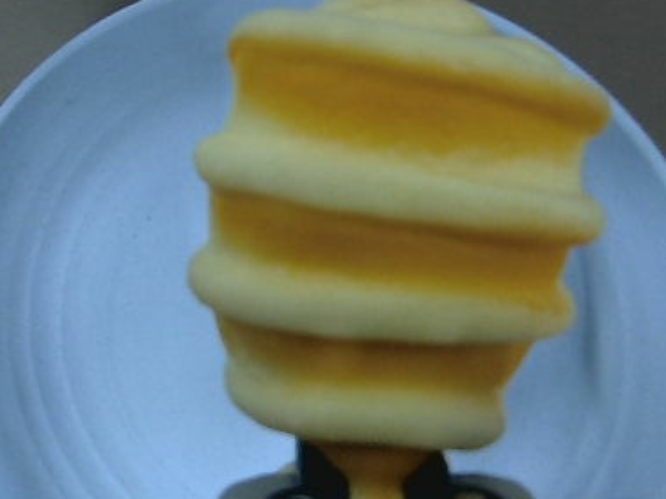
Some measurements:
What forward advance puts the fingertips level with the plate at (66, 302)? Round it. ~3 inches
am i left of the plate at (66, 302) no
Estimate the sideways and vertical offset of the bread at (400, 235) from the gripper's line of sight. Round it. right by 0 inches, then up by 2 inches
